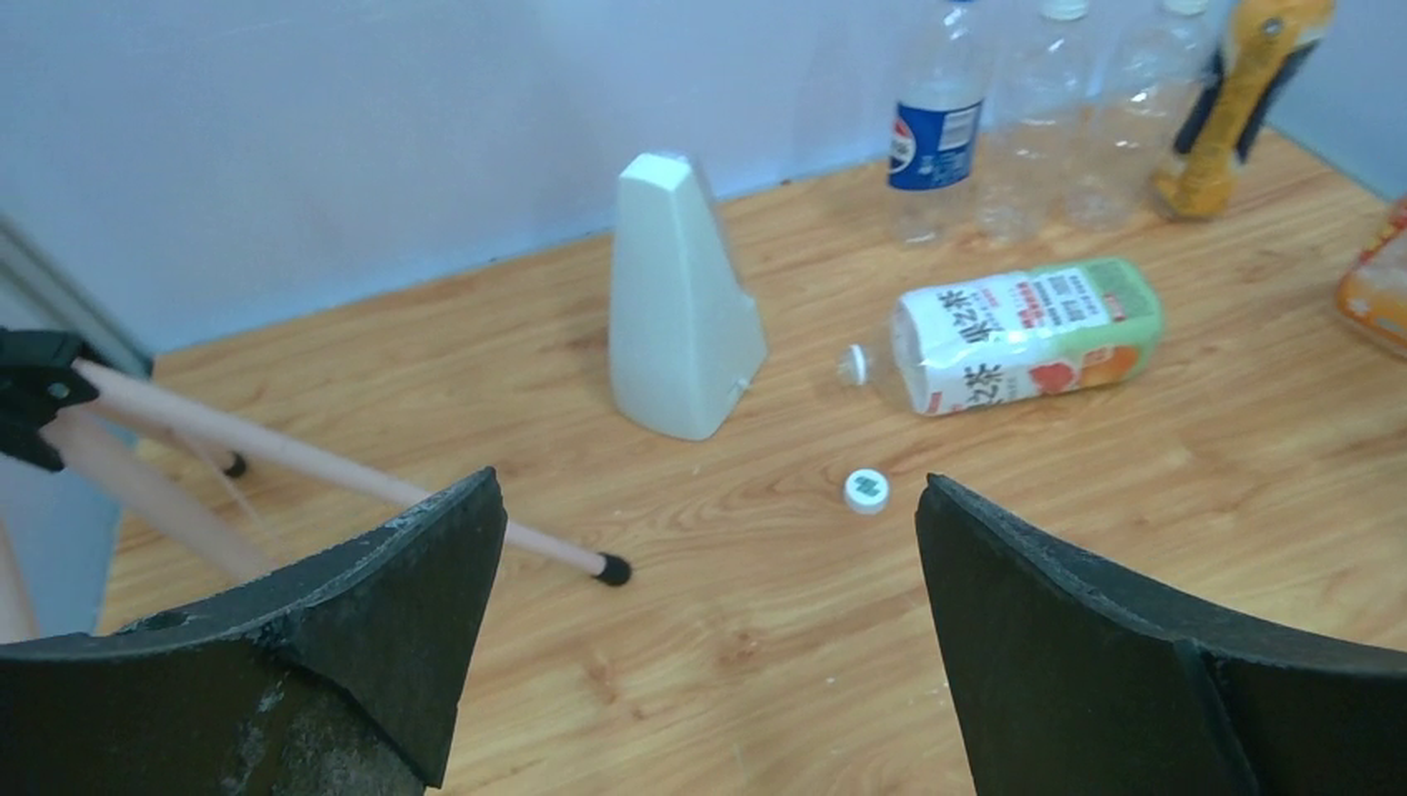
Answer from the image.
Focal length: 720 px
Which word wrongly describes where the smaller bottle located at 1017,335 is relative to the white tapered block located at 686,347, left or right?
left
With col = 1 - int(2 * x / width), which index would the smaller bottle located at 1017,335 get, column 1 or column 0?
column 0
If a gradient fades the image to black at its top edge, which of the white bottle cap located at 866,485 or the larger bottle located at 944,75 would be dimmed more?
the larger bottle
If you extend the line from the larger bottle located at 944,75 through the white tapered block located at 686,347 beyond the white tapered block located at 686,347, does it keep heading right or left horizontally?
left
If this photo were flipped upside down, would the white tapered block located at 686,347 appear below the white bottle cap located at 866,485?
yes
